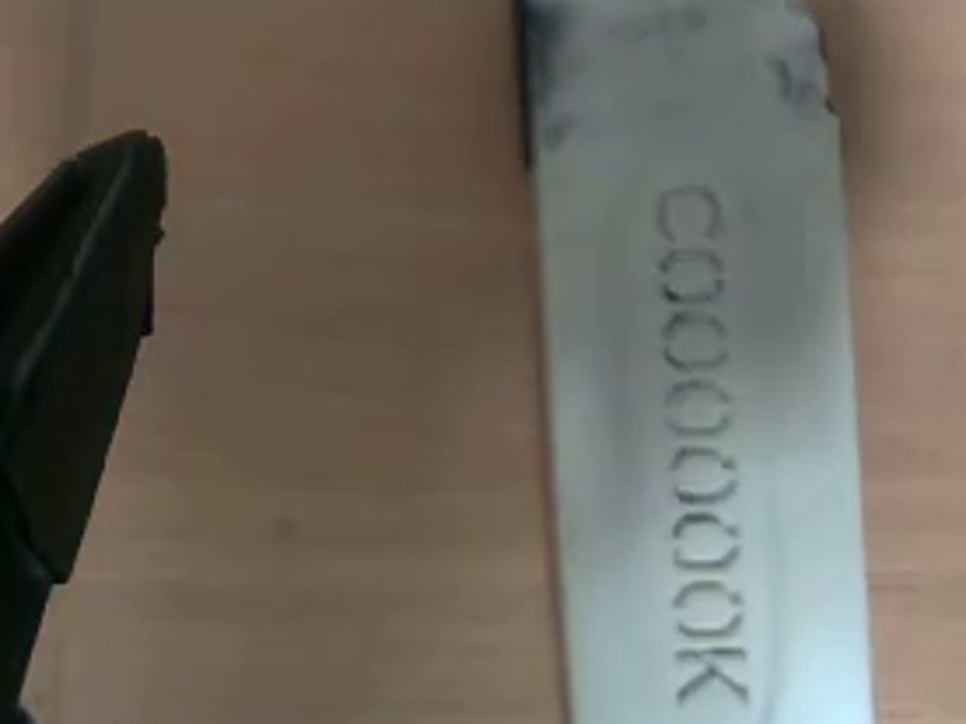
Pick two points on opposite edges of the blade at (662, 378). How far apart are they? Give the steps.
True size ≈ 4.6 cm
Opposite edges: (547, 387), (851, 365)
Size in the image = √((851 − 547)² + (387 − 365)²) = 305 px
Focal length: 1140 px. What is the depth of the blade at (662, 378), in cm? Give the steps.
Distance = focal length × true size ÷ size in the image = 1140 × 4.6 ÷ 305 = 17.2 cm
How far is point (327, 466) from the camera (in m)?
0.17
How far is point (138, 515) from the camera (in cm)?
17.0
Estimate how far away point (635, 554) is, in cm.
16.2
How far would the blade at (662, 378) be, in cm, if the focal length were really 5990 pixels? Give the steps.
Distance = focal length × true size ÷ size in the image = 5990 × 4.6 ÷ 305 = 90.3 cm
